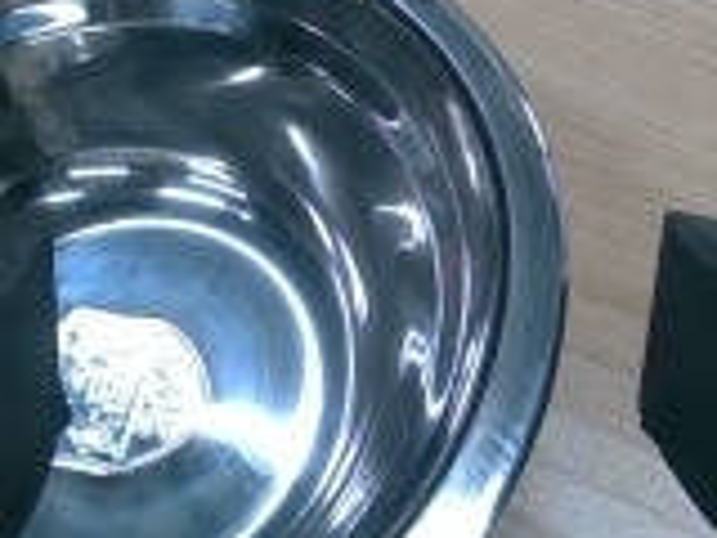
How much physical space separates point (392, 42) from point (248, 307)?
0.163 ft

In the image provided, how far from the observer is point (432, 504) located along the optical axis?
0.10 m

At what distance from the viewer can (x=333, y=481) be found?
143 millimetres

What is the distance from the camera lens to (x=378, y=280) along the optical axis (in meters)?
0.15

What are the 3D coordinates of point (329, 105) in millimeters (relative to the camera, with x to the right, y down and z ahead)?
(-5, -26, 152)

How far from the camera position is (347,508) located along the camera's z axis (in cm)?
13.6

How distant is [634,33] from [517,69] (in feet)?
0.08

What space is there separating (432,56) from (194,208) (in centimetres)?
5.5

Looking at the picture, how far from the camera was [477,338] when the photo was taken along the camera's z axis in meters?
0.11

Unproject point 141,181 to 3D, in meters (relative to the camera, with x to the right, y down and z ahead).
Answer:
(-0.039, -0.015, 0.170)

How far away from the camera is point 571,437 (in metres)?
0.15

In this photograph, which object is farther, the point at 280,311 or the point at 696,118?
the point at 696,118

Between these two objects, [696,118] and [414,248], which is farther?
[696,118]

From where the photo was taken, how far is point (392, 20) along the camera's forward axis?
0.457ft

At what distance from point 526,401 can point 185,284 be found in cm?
7.6

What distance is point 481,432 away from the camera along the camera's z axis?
0.342 feet

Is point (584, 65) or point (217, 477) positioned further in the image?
point (584, 65)
